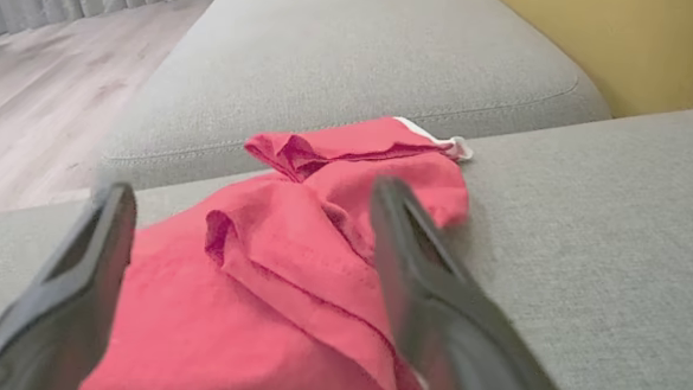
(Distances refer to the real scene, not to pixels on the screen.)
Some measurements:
- spatial distance point <617, 44> to point <662, 90>: 3 inches
- spatial distance point <193, 130> to point <553, 7>: 20 inches
- spatial distance point <258, 321> to point <631, 78>: 21 inches
- viewer distance to point <193, 130>: 24 inches
- camera proximity point <553, 7> vs point <631, 78>: point <631, 78>
- point <258, 321> compared to point <662, 90>, nearer: point <258, 321>
